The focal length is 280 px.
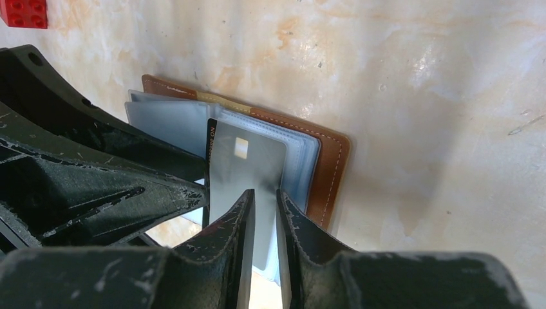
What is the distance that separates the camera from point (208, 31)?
0.523 feet

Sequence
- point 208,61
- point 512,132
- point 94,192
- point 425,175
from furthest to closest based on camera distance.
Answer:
point 208,61 > point 94,192 > point 425,175 > point 512,132

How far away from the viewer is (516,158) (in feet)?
0.306

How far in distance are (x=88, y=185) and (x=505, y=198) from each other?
0.585ft

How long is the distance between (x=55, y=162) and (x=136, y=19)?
126 mm

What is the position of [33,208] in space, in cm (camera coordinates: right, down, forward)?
(-11.3, 2.5, 13.0)

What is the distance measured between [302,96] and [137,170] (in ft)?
0.297

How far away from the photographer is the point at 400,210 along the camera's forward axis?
0.123 meters

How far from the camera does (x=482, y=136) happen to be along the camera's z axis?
97 millimetres

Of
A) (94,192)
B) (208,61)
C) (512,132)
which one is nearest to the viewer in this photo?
(512,132)

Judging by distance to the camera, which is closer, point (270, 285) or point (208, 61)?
point (208, 61)

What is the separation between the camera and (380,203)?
0.127 metres

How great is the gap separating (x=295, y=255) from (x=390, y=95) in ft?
0.255

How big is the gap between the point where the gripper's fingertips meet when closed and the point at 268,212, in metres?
0.015

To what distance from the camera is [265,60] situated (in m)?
0.142

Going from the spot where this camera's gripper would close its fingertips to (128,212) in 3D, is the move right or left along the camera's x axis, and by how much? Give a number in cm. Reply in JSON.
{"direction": "left", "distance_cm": 7.4}

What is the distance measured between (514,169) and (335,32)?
83 millimetres

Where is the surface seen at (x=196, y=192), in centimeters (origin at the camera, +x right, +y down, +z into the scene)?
(-4.3, 2.0, 15.5)

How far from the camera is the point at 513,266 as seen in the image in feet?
0.338

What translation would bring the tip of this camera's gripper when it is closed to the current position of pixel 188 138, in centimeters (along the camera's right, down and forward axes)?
(-5.1, -3.2, 3.2)

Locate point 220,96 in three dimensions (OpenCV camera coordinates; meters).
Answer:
(-0.032, -0.036, 0.168)

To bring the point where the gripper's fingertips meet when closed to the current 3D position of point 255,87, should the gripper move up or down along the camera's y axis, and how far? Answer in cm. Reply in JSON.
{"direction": "up", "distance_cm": 5.8}

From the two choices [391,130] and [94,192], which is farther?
[94,192]

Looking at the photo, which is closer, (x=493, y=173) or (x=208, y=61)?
(x=493, y=173)

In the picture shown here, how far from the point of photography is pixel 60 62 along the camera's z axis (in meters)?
0.299

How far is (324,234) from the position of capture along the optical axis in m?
0.088

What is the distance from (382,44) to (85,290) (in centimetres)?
11.6
